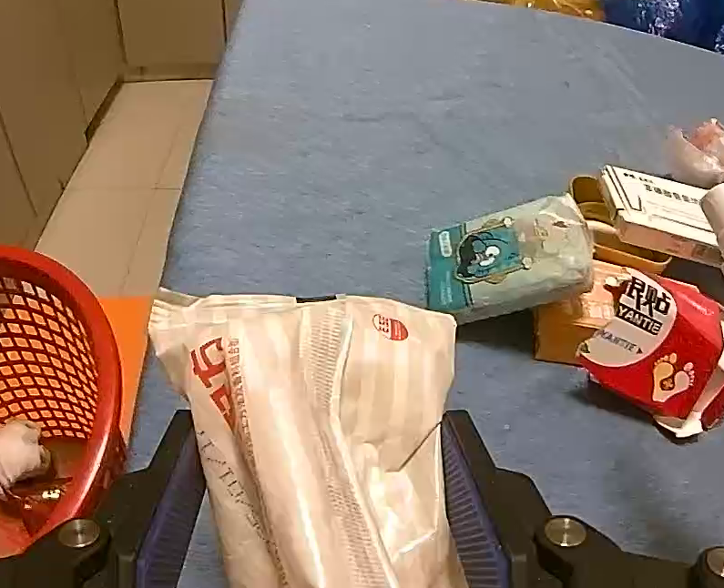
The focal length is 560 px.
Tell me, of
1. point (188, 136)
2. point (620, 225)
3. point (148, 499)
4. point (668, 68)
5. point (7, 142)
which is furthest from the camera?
point (188, 136)

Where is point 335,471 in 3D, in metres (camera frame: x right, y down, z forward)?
(-0.004, 0.031, 0.095)

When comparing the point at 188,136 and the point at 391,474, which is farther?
the point at 188,136

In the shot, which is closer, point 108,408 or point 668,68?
point 108,408

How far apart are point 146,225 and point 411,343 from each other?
4.224ft

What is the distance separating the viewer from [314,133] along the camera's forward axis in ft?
1.169

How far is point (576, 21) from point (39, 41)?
3.790 feet

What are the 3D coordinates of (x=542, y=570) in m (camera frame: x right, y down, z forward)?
(0.027, 0.041, 0.073)

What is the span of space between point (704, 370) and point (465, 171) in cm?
19.1

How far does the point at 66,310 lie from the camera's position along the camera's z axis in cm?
26.1

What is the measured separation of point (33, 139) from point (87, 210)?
24.3 cm

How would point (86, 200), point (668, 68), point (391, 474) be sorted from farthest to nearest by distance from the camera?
point (86, 200) → point (668, 68) → point (391, 474)

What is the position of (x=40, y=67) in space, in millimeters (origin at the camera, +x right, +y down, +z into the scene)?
(-757, -538, 1089)

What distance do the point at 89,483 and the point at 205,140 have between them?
23.3 cm

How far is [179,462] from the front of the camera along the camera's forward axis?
0.312 ft

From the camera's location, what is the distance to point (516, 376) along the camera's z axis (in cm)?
25.0

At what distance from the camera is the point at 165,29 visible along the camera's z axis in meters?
1.563

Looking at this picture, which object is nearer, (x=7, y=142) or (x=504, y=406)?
(x=504, y=406)

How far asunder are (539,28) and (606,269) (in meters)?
0.397

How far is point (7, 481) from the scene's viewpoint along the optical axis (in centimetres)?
30.1

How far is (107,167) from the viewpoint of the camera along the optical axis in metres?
1.402

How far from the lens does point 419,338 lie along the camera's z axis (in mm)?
124

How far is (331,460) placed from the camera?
9.6 centimetres
